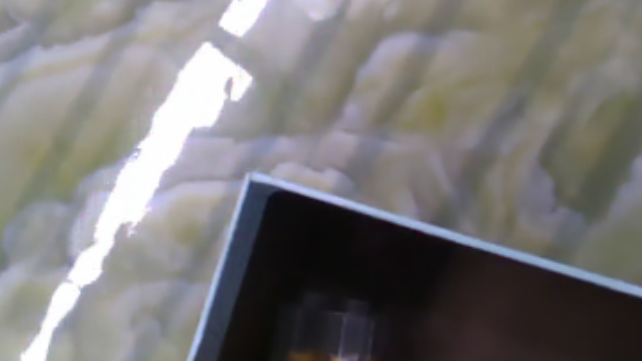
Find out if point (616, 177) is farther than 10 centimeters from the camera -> yes
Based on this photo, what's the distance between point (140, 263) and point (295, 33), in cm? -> 11.1 centimeters
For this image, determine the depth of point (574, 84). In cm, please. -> 28.0 centimeters
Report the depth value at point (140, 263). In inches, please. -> 12.9 inches
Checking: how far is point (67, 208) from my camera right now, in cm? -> 34.3 centimeters
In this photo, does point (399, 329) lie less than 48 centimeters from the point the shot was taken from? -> yes
